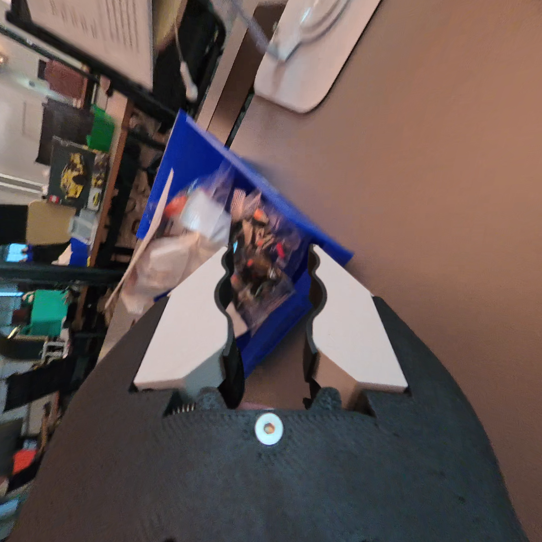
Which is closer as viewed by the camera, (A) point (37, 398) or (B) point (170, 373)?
(B) point (170, 373)

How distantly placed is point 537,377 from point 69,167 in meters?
1.967

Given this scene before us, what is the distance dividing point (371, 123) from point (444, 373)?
243 millimetres

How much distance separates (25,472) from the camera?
2.612 metres

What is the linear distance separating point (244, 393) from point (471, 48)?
41.5cm

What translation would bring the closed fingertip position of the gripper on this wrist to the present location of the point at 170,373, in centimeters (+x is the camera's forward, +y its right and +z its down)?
(-8.8, -2.8, 4.4)

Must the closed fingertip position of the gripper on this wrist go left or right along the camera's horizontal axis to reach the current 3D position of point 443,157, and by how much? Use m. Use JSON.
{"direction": "right", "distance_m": 0.137}

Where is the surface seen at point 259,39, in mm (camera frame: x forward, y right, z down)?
(279, -14, -283)

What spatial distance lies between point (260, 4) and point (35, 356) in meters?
3.130

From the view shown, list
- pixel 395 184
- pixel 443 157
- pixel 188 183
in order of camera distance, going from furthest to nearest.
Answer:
1. pixel 188 183
2. pixel 395 184
3. pixel 443 157

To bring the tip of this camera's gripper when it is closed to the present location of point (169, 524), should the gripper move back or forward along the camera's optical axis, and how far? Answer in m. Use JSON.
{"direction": "back", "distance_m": 0.114}

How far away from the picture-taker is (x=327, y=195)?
253 millimetres

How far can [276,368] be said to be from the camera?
0.923 ft

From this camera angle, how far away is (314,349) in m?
0.071

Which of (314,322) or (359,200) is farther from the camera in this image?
(359,200)

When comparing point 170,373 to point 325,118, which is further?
point 325,118

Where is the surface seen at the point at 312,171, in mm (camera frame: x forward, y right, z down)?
(269, 49, -118)

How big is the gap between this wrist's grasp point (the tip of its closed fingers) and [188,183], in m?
0.282

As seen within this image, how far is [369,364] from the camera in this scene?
0.066 m

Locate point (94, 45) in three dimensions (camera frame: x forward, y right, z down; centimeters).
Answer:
(21.2, -16.4, -21.0)

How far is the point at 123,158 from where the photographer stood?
55.84 inches

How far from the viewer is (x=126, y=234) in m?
2.532

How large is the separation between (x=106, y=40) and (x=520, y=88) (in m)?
0.333

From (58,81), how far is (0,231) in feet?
8.072

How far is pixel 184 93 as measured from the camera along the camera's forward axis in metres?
1.158

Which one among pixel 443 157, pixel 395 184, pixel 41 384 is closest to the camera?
pixel 443 157

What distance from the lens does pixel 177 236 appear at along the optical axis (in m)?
0.222
